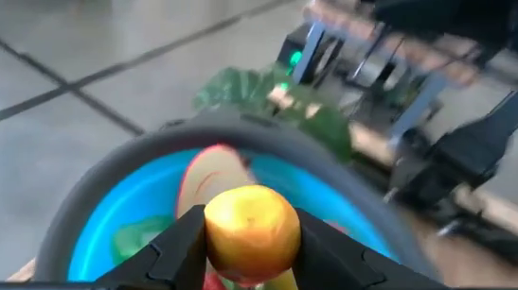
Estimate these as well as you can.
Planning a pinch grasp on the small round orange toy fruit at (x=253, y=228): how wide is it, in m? 0.027 meters, roughly.
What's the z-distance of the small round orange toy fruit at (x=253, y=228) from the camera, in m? Around 0.085 meters.
